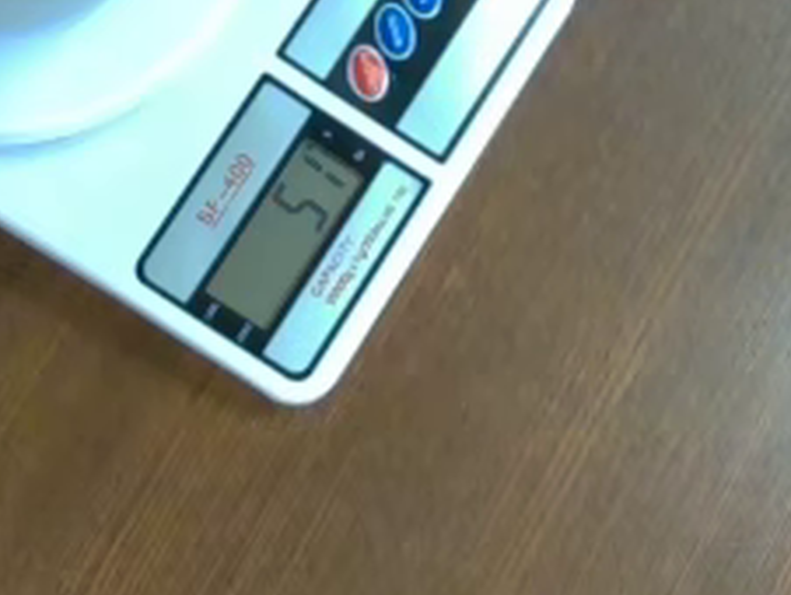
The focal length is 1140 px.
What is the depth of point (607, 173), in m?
0.332
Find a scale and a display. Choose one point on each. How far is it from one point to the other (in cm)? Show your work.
Scale: pixel (218, 138), depth ≈ 31.3 cm
Display: pixel (316, 183), depth ≈ 31.4 cm
Difference across the image ≈ 3.0 cm
Depth difference = 31.4 - 31.3 = 0.1 cm
Straight-line distance = √(difference across the image² + depth difference²) = √(3.0² + 0.1²) = 3.0 cm
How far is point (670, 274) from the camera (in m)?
0.328
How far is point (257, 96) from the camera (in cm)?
31.4
